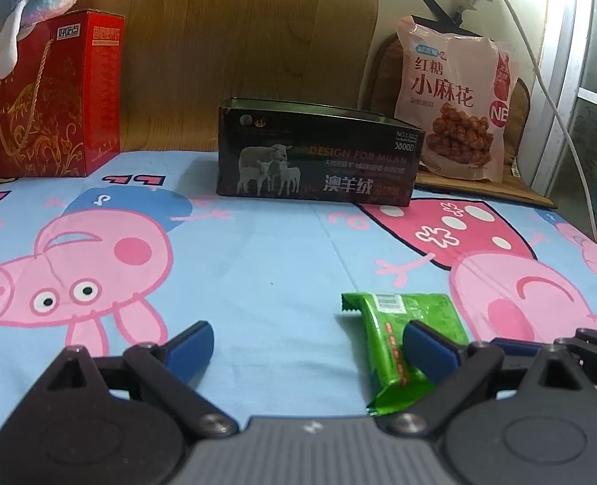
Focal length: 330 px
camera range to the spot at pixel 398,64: 44.5 cm.
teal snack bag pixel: Teal snack bag not found.
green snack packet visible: Yep.
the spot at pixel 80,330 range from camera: 14.7 cm.
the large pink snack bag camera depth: 41.0 cm.
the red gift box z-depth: 27.0 cm.
